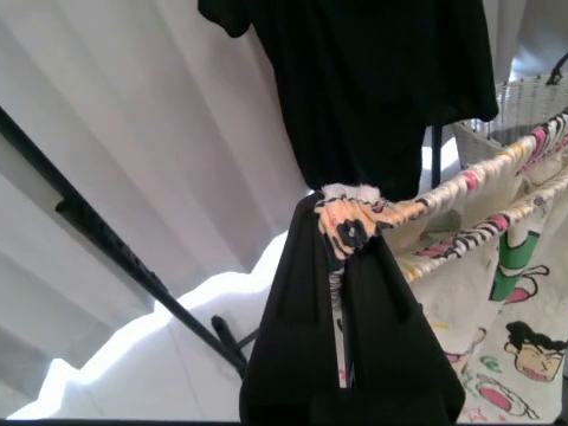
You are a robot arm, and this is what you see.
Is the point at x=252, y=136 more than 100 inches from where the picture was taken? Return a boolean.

false

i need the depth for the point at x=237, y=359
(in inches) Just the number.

38.6

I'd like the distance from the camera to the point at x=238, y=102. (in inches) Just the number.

41.8

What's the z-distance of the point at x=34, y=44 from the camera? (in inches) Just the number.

29.8

